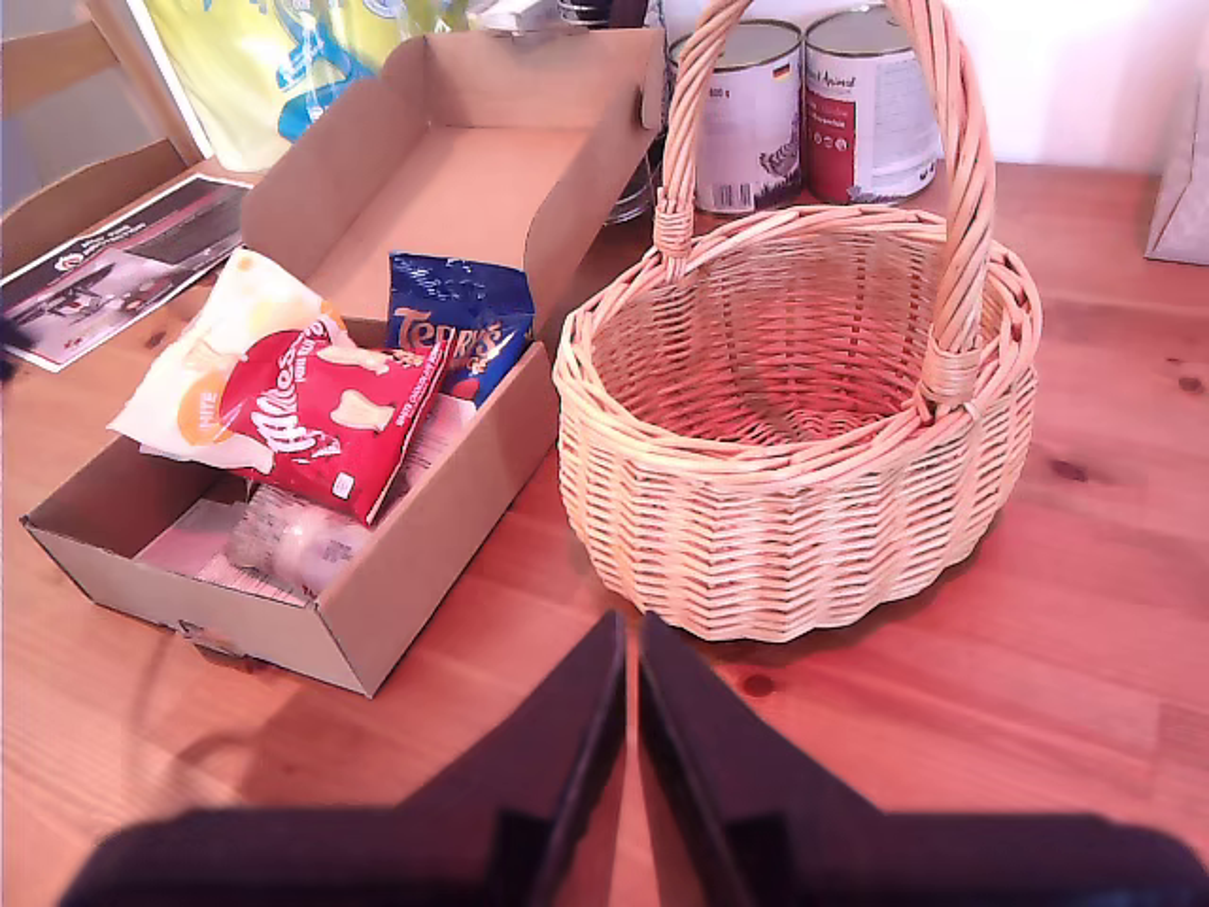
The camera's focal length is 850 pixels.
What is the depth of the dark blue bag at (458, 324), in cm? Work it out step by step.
Actual span ≈ 7.6 cm
Edges: (452, 393), (464, 261)
Span in pixels = √((464 - 452)² + (393 - 261)²) = 133 px
Depth = focal length × actual span / span in pixels = 850 × 7.6 / 133 = 48.6 cm
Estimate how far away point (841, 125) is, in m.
0.642
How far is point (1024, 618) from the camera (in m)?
0.383
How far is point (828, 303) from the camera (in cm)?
45.5
